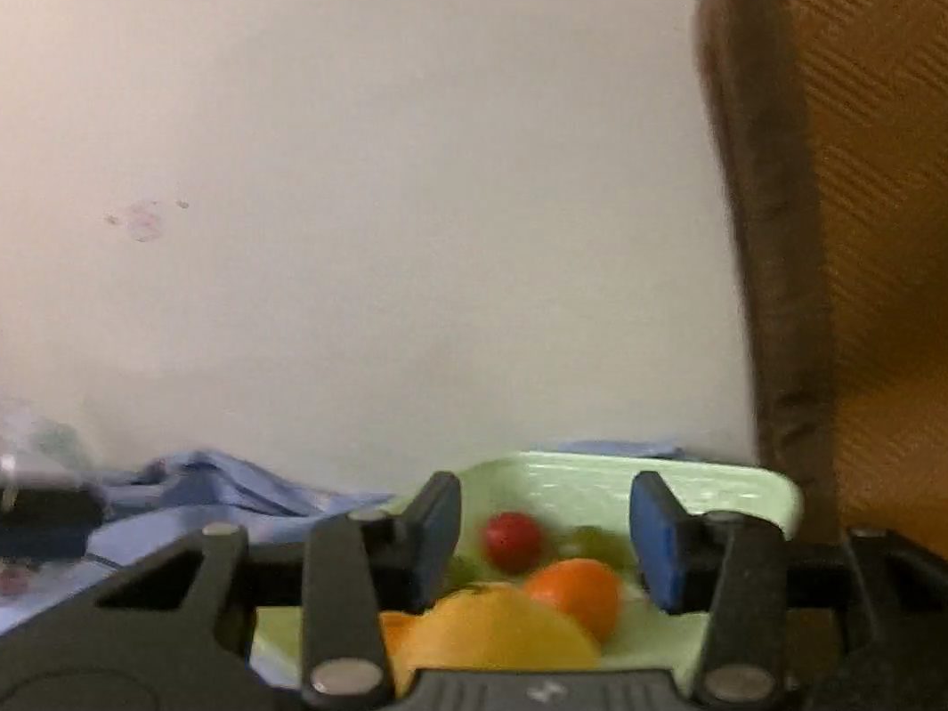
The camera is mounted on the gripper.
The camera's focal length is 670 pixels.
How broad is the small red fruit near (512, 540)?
29 millimeters.

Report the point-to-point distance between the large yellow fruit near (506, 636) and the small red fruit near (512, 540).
129 millimeters.

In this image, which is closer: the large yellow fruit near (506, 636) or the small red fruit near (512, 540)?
The large yellow fruit.

